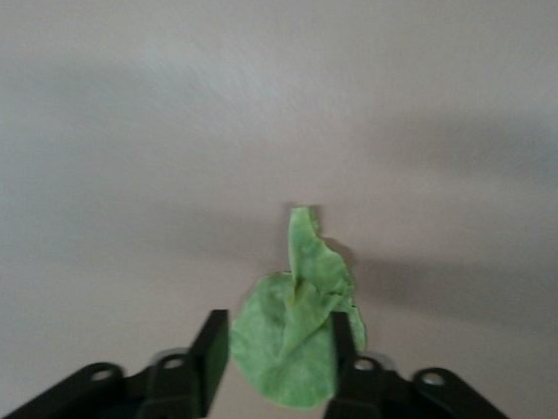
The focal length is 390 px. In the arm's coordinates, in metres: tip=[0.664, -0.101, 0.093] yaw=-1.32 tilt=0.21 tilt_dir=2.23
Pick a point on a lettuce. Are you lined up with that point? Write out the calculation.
Lettuce: at (294, 333)
Where the gripper would land: (310, 275)
Offset right in the image ≈ -0.012 m
Offset up in the image ≈ -0.043 m
Image right, in the arm's axes = (cos(yaw), sin(yaw)) = (cos(-1.32), sin(-1.32)) = (0.248, -0.969)
Image up, in the arm's axes = (-sin(yaw), cos(yaw)) = (0.969, 0.248)
Move = offset right × image right + offset up × image up = -0.012 × (0.248, -0.969) + (-0.043) × (0.969, 0.248) = (-0.045, 0.001) m
Target = tip + move = (0.664, -0.101) + (-0.045, 0.001) = (0.619, -0.100) m
Length of the move = √((-0.045)² + 0.001²) = 0.045 m
Lined up (within 0.02 m)? 0.045 ≥ 0.02, so no
